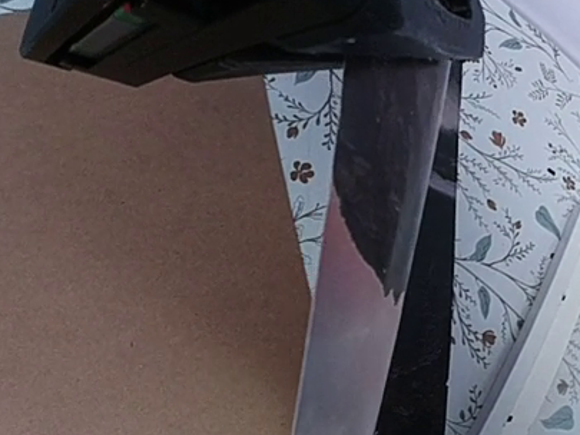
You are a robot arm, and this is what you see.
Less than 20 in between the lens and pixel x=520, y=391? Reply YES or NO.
YES
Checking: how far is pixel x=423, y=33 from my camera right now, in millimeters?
Estimated at 65 mm.
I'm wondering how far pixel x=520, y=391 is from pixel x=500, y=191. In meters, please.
Roughly 0.157 m in a straight line.
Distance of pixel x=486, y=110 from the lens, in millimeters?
The camera is 388 mm from pixel x=486, y=110.
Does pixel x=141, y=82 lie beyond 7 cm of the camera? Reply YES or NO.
YES
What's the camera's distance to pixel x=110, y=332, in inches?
10.5 in.
